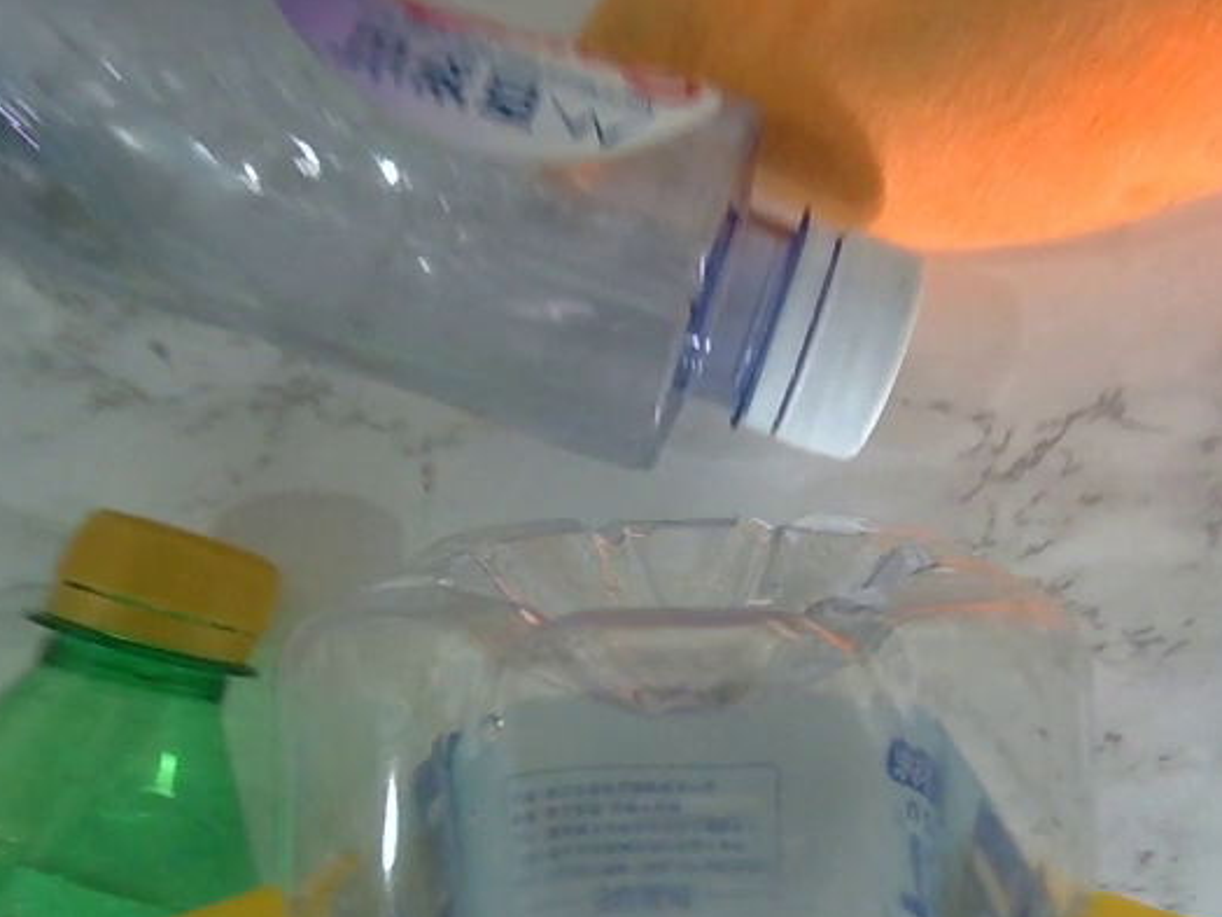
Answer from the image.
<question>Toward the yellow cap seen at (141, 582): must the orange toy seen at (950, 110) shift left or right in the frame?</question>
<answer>Left</answer>
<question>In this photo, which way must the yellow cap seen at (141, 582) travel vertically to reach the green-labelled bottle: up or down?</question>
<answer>Down</answer>
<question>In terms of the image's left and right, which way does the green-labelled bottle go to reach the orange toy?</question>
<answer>Right</answer>
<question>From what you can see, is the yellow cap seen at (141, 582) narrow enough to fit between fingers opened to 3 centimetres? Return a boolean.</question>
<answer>True</answer>
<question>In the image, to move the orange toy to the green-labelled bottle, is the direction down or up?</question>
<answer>Down</answer>
